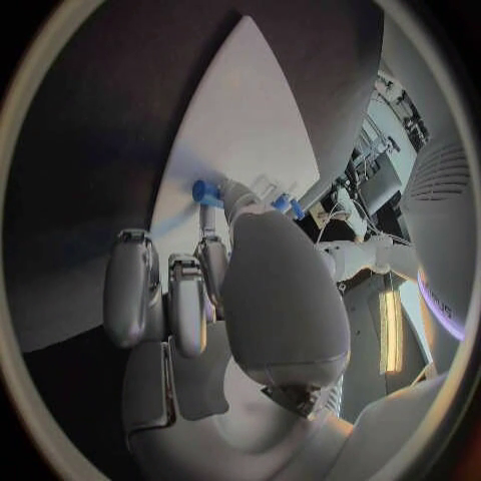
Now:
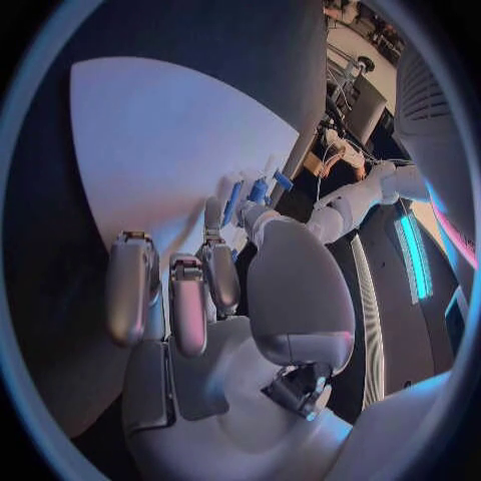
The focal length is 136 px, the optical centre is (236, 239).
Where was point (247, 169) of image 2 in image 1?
[279, 180]
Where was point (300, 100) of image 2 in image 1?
[331, 149]
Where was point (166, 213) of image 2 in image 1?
[219, 171]
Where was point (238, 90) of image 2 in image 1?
[301, 116]
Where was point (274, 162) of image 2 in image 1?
[295, 189]
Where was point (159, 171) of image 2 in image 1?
[236, 133]
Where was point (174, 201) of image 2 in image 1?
[229, 166]
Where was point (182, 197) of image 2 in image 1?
[235, 167]
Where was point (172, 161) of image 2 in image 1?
[246, 133]
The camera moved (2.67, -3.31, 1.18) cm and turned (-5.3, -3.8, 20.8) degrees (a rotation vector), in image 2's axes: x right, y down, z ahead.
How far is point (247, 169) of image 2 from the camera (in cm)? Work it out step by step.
Match in image 1: (279, 180)
Lens distortion: too large to triangulate
Estimated depth ≈ 15.7 cm
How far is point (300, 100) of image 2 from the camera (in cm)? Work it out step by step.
Match in image 1: (331, 149)
Lens distortion: too large to triangulate
Estimated depth ≈ 16.6 cm
